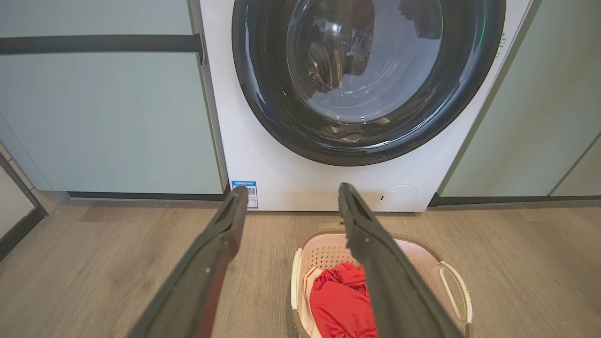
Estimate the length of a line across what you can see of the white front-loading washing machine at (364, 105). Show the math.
True size ≈ 59.3 cm
Endpoints: (216, 105), (482, 105)
Apparent size = 482 - 216 = 266 px
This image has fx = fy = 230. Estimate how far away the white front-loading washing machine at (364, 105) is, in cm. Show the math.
Depth = focal length * true size / apparent size = 230 * 59.3 / 266 = 51.3 cm
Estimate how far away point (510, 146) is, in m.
0.604
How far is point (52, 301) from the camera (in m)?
0.483
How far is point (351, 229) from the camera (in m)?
0.081
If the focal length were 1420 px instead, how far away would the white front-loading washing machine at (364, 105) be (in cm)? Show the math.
Depth = focal length * true size / apparent size = 1420 * 59.3 / 266 = 316.6 cm
